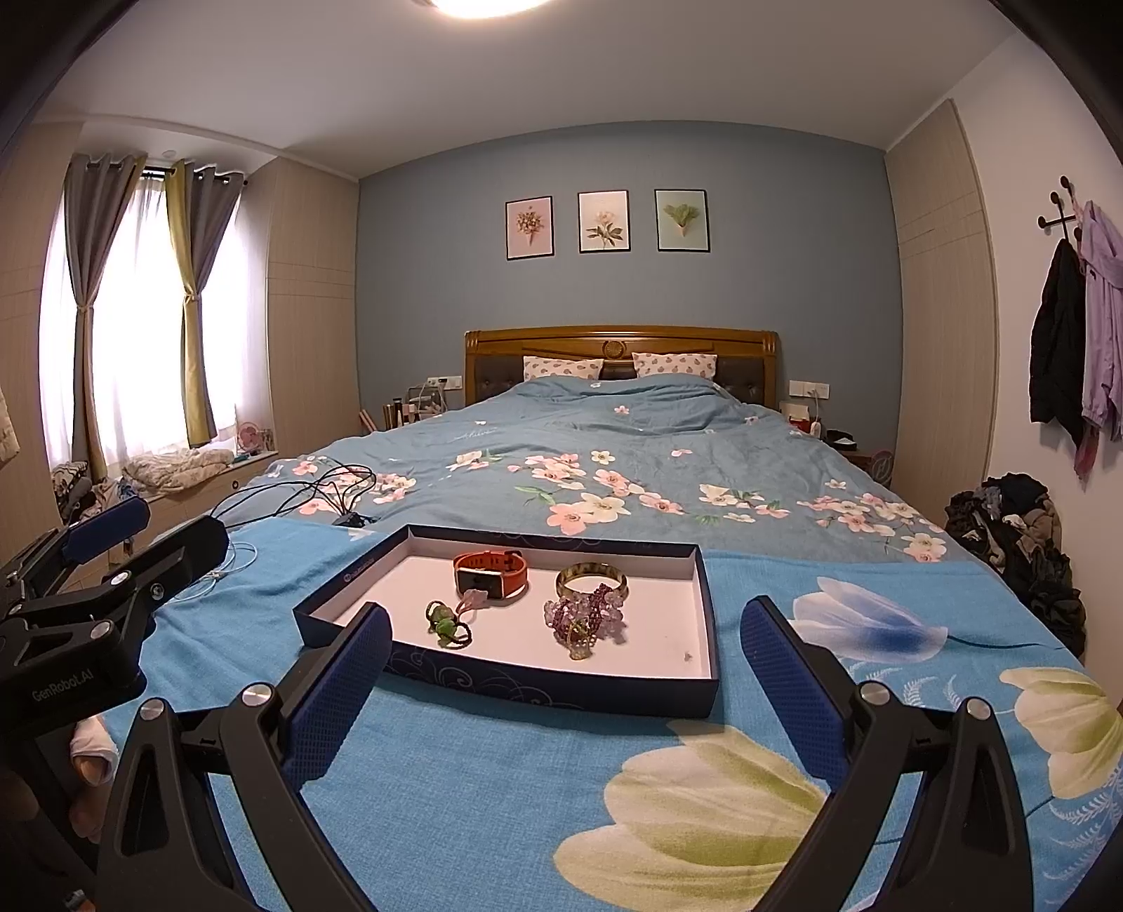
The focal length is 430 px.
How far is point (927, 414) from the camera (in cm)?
166.8
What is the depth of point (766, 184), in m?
1.82
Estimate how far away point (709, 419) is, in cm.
172.7
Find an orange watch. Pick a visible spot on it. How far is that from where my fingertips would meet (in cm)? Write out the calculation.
Where the fingertips would meet: pixel (567, 604), depth: about 12.9 cm
Orange watch: pixel (497, 574), depth: about 34.7 cm
Ahead = object depth - fingertip depth = 34.7 - 12.9 = 21.8 cm
Right of the fingertips: about -5.6 cm
Down from the fingertips: about 3.6 cm
Total distance = sqrt(ahead^2 + right^2 + down^2) = sqrt(21.8^2 + (-5.6)^2 + 3.6^2) = 22.8 cm
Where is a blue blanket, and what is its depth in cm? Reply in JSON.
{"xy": [469, 802], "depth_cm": 16.7}
